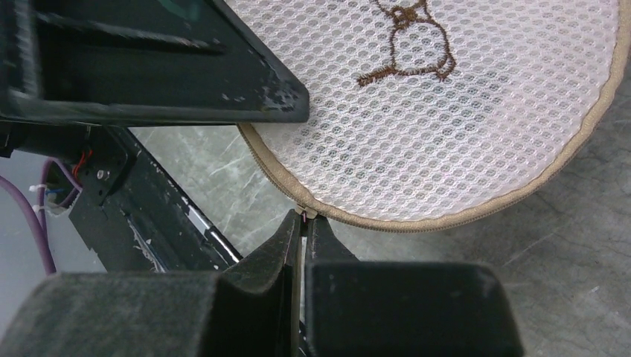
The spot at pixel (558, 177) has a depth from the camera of 0.18 m.
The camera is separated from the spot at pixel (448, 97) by 0.12 m.
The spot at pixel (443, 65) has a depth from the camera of 0.12 m.
